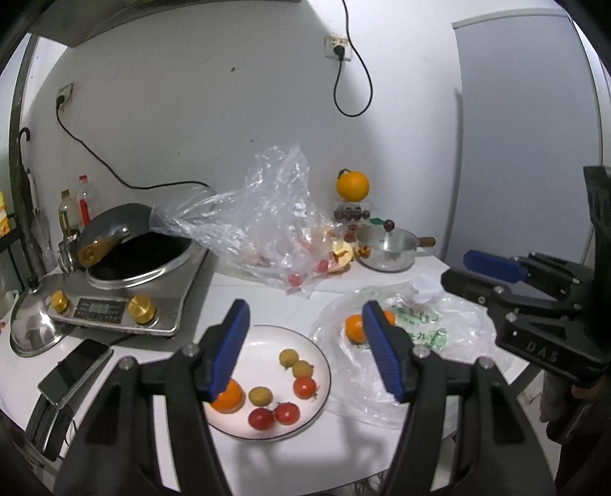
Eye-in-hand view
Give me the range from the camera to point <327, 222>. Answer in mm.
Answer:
roughly 598mm
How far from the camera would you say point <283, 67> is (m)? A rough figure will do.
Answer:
roughly 0.55m
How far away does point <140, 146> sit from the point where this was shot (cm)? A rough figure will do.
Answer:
roughly 54cm
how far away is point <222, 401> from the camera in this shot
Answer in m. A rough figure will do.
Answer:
roughly 0.20m
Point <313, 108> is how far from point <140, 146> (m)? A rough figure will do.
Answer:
roughly 0.55m
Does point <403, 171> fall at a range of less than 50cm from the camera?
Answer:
no
